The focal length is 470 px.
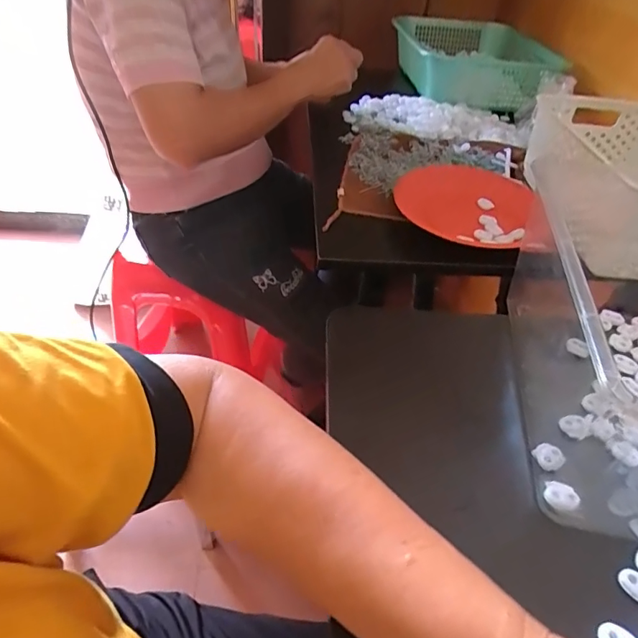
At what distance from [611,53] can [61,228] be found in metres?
1.791

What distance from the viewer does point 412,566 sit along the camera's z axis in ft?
0.679

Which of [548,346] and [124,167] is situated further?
[124,167]

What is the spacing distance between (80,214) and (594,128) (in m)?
1.705

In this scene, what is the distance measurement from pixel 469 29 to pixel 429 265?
99.4 cm

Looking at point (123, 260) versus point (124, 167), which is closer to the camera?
point (124, 167)

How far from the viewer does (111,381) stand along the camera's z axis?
237 mm

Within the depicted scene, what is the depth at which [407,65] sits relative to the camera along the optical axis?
1.232 meters

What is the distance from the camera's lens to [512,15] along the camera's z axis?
1.396m

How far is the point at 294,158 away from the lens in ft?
4.078

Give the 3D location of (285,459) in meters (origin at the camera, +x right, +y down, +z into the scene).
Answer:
(-0.018, 0.075, 0.251)

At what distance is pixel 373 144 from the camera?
78.5 cm

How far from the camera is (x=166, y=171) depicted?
0.806 meters

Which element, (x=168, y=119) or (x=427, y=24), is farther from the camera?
(x=427, y=24)

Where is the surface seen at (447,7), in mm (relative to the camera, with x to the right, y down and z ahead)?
(346, -840, 1275)

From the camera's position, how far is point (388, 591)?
205 millimetres

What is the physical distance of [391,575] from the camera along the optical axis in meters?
0.207

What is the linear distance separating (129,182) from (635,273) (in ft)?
2.577

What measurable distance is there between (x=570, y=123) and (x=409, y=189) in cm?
29.7

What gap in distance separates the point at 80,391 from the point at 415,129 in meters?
0.781

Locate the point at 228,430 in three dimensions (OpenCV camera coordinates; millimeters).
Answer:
(-51, 63, 267)

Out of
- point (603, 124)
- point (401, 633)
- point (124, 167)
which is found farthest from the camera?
point (124, 167)

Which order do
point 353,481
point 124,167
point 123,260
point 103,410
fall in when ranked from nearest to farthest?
1. point 103,410
2. point 353,481
3. point 124,167
4. point 123,260
